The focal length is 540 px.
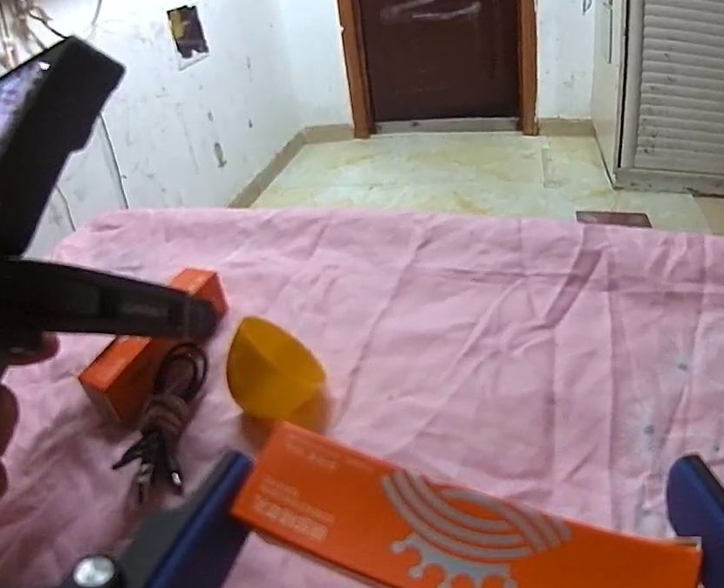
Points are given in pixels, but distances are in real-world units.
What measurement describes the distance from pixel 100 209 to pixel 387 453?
1413mm

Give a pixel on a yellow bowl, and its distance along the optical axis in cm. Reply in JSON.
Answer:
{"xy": [275, 378], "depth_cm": 20.1}

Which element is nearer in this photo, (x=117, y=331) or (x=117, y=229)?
(x=117, y=331)

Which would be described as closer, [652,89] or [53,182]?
[53,182]

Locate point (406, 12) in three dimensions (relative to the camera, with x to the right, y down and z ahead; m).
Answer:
(0.162, -1.329, 2.291)

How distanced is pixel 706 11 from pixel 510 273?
1801 millimetres

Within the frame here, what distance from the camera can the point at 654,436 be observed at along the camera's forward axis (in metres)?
0.172

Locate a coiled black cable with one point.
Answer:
(166, 416)

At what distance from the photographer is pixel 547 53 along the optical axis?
217.0cm

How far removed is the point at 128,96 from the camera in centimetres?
143.2

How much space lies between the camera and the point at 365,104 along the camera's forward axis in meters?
2.553

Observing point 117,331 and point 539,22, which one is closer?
point 117,331

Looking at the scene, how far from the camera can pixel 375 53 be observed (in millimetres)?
2432

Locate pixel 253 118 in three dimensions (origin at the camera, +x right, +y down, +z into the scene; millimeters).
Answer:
(-488, -753, 2213)

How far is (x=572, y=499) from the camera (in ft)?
0.529

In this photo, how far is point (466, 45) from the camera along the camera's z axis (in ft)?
7.599

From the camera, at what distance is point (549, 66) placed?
2203 millimetres

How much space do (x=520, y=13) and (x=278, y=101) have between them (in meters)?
1.181

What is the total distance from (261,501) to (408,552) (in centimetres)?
2.9
